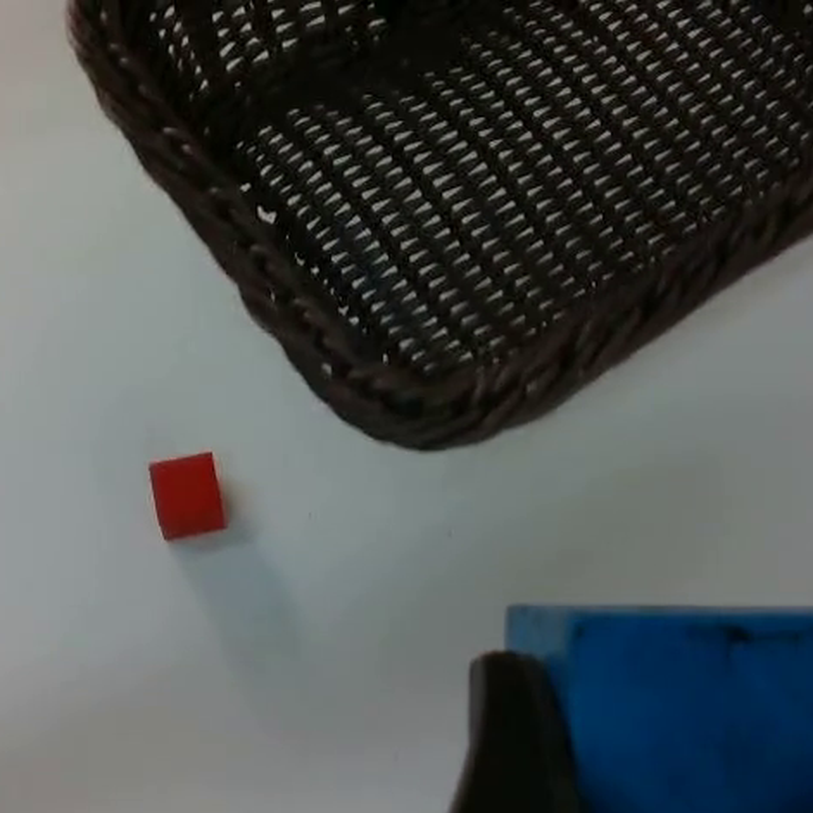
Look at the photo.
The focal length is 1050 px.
(1) I'm curious how wide the red block seen at [187, 496] is.
Solution: Best guess: 1.2 inches.
(2) Is the red block seen at [187, 496] or the large blue block seen at [727, 680] the nearer one?
Solution: The nearer one is the large blue block.
